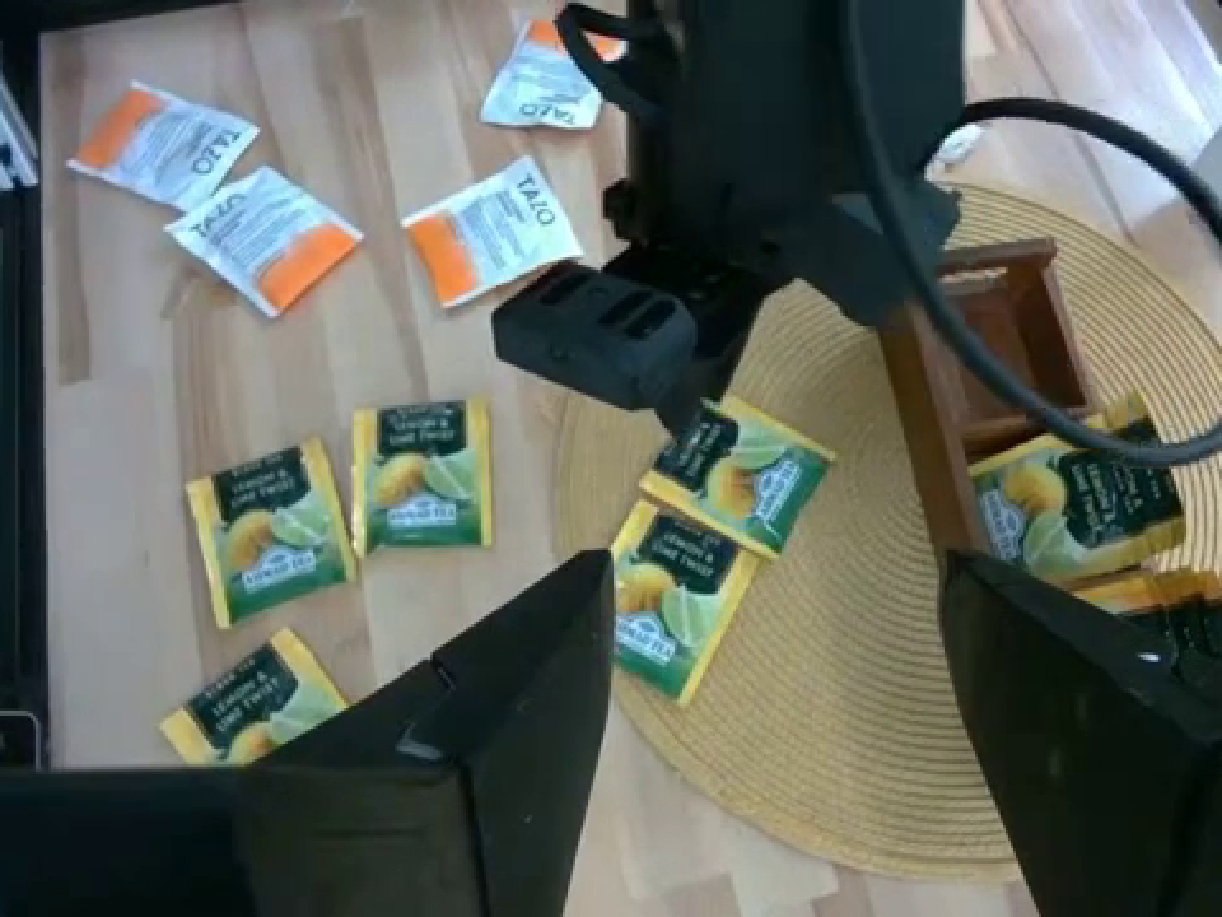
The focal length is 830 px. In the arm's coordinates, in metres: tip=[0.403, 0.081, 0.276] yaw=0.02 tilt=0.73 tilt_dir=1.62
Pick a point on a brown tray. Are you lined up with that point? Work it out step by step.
Brown tray: at (961, 424)
Where the gripper would land, going straight down: (754, 716)
Gap right in the image: about 0.101 m
Gap up in the image: about 0.135 m
Image right, in the arm's axes = (cos(yaw), sin(yaw)) = (cos(0.02), sin(0.02)) = (1.000, 0.020)
Image up, in the arm's axes = (-sin(yaw), cos(yaw)) = (-0.020, 1.000)
Move = gap right * image right + gap up * image up = 0.101 * (1.000, 0.020) + 0.135 * (-0.020, 1.000) = (0.098, 0.137) m
New position = tip + move = (0.403, 0.081) + (0.098, 0.137) = (0.501, 0.218) m
Length of the move = sqrt(0.098^2 + 0.137^2) = 0.168 m
Lined up (within 0.02 m)? 0.168 >= 0.02, so no
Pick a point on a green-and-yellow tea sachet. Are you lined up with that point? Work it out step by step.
Green-and-yellow tea sachet: at (266, 505)
Where the gripper would land, going straight down: (754, 716)
Gap right in the image: about -0.232 m
Gap up in the image: about 0.093 m
Image right, in the arm's axes = (cos(yaw), sin(yaw)) = (cos(0.02), sin(0.02)) = (1.000, 0.020)
Image up, in the arm's axes = (-sin(yaw), cos(yaw)) = (-0.020, 1.000)
Move = gap right * image right + gap up * image up = -0.232 * (1.000, 0.020) + 0.093 * (-0.020, 1.000) = (-0.234, 0.088) m
New position = tip + move = (0.403, 0.081) + (-0.234, 0.088) = (0.169, 0.169) m
Length of the move = sqrt((-0.234)^2 + 0.088^2) = 0.250 m
Lined up (within 0.02 m)? 0.250 >= 0.02, so no
